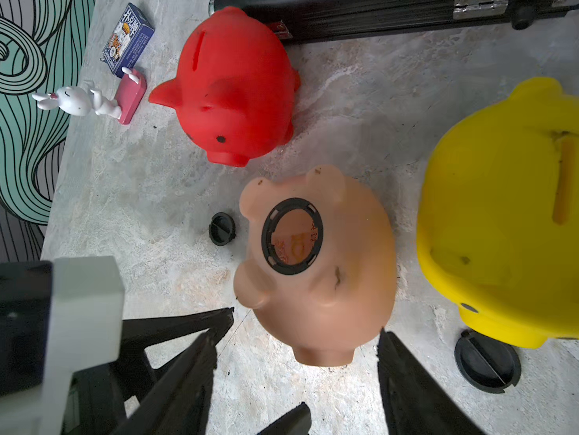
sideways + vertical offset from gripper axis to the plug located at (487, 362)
13.6 cm right; 9.0 cm down

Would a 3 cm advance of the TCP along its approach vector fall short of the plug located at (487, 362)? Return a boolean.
true

